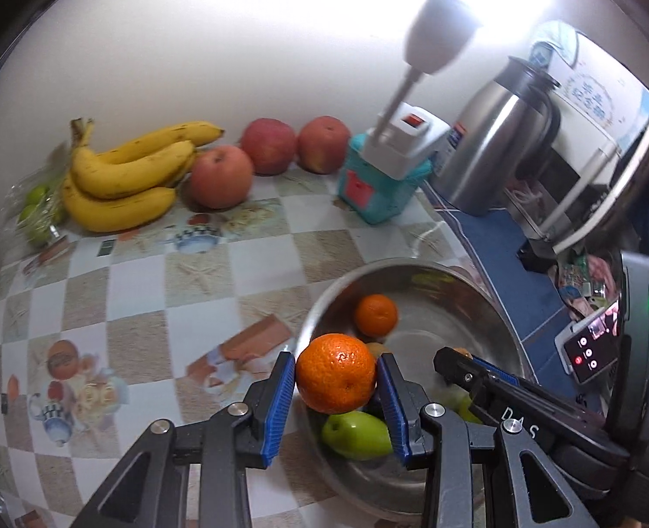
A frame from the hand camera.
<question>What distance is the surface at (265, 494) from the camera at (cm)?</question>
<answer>14 cm</answer>
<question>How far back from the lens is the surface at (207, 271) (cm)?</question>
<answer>24 cm</answer>
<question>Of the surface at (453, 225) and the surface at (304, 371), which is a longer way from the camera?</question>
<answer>The surface at (453, 225)</answer>
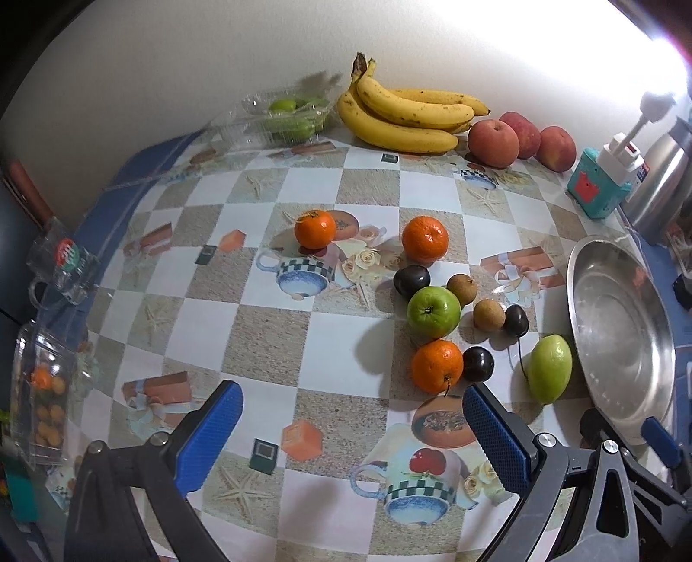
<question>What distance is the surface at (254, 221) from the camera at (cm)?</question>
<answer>26 cm</answer>
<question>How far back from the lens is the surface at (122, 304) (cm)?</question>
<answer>23 cm</answer>
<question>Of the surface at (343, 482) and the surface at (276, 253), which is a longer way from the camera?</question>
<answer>The surface at (276, 253)</answer>
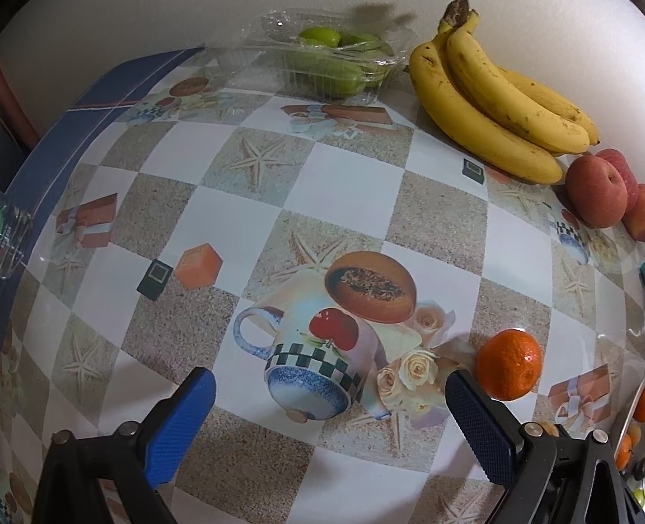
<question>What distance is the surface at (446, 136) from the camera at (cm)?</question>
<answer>21 cm</answer>
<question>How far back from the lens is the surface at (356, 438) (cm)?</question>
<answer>12 cm</answer>
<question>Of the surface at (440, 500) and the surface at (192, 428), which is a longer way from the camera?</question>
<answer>The surface at (440, 500)</answer>
